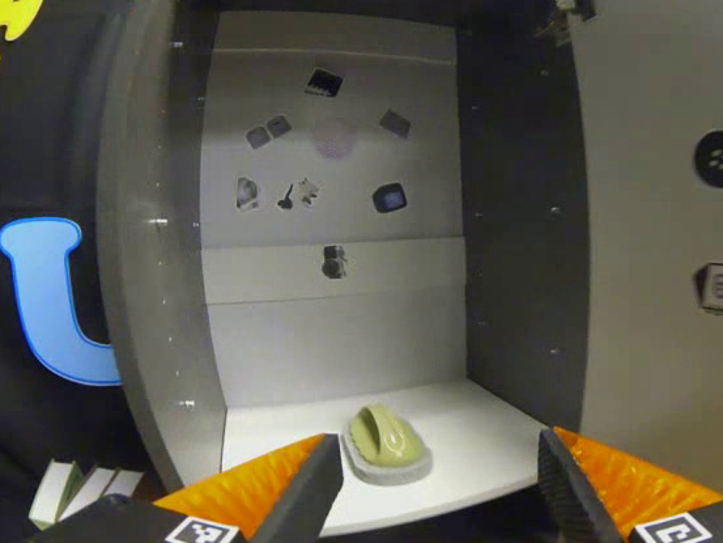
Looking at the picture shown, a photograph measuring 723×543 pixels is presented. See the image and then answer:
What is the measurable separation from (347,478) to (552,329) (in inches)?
10.78

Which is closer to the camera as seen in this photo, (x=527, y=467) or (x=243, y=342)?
(x=527, y=467)

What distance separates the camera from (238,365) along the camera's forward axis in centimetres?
54.5

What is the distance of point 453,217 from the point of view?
0.584 meters

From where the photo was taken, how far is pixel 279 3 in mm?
447

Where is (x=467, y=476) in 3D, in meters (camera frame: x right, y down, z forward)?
(0.090, 0.223, 0.344)

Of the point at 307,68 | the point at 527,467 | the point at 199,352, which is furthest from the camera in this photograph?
the point at 307,68

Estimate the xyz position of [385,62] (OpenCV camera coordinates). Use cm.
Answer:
(2.3, -33.8, 52.9)

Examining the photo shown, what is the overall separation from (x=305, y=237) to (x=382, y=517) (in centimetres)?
38.7

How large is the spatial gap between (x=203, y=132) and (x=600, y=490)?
561 mm

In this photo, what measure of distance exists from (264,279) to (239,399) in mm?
197

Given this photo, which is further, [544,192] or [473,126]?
[473,126]

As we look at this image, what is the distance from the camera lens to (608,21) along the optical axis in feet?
0.806

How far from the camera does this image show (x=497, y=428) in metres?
0.431

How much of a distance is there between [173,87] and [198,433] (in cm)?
34.2

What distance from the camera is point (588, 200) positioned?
0.323 m

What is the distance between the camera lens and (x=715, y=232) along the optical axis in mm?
198

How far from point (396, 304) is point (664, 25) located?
495 millimetres

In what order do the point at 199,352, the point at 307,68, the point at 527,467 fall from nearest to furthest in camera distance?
the point at 527,467 → the point at 199,352 → the point at 307,68

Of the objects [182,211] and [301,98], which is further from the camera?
[301,98]

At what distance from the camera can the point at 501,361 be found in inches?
20.38

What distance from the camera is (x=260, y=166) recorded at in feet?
1.707

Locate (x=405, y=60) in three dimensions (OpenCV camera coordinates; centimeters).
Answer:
(5.4, -34.6, 53.4)
